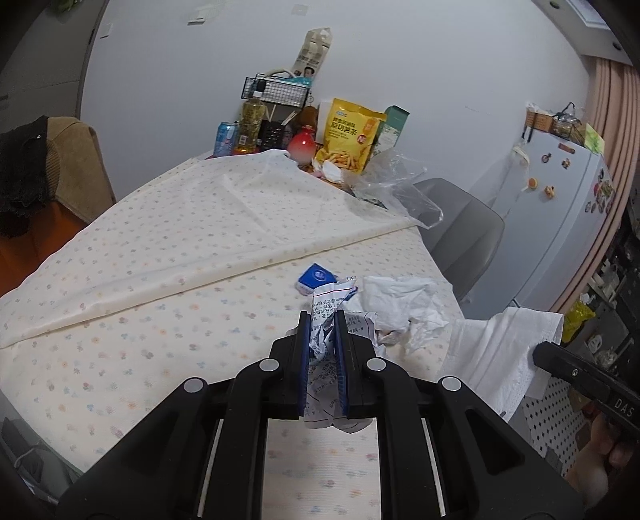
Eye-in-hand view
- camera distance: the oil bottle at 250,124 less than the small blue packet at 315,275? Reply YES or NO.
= NO.
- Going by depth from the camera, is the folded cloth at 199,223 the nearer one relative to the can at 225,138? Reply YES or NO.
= YES.
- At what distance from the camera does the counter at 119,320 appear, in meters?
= 0.192
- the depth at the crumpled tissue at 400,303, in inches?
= 10.0
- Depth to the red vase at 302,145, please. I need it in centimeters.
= 79.8
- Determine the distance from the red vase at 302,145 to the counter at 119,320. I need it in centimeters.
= 77.3
